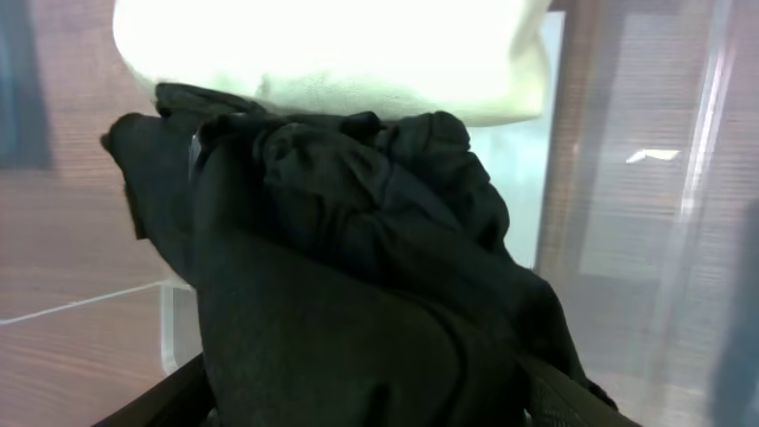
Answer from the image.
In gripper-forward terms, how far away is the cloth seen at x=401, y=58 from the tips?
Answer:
Approximately 78 millimetres.
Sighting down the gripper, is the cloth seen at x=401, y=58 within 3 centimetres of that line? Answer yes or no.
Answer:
No.
